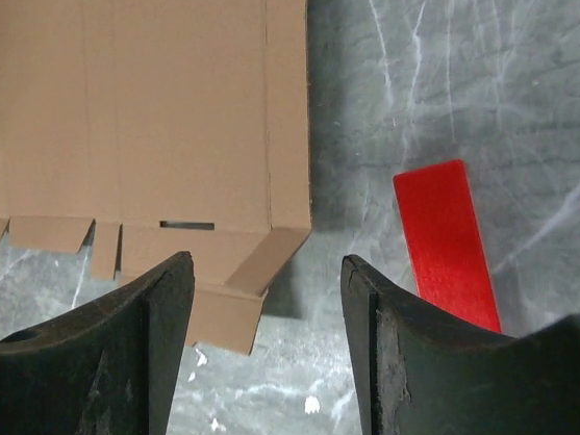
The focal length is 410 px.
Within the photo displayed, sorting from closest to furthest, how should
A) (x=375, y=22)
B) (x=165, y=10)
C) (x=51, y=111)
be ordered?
(x=375, y=22), (x=165, y=10), (x=51, y=111)

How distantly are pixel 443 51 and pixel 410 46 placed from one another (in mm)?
14

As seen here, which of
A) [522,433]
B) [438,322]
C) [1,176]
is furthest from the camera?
[1,176]

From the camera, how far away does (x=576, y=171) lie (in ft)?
0.496

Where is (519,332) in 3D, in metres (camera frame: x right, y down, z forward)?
(0.019, 0.010, 0.035)

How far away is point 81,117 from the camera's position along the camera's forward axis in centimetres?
30.1

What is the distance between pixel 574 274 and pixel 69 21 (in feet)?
1.160

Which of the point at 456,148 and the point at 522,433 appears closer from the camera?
the point at 522,433

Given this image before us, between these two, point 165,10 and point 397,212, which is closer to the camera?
point 397,212

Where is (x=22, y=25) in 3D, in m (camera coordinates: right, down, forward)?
(-0.225, -0.162, 0.334)

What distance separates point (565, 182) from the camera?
0.153 meters

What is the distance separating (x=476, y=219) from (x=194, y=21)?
19.0 cm

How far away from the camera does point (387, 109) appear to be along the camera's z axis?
0.606 ft

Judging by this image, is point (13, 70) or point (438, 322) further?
point (13, 70)

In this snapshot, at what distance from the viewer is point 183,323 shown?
119 millimetres

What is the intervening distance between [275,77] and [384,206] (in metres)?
0.089

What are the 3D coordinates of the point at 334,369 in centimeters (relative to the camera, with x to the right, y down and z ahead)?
(2.3, 7.7, 20.8)

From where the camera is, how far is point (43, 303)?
0.348 metres

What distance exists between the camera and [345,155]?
197 mm

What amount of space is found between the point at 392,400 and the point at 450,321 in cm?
2.2

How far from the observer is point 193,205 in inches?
9.81

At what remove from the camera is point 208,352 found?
252 mm

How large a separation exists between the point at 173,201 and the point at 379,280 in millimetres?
178
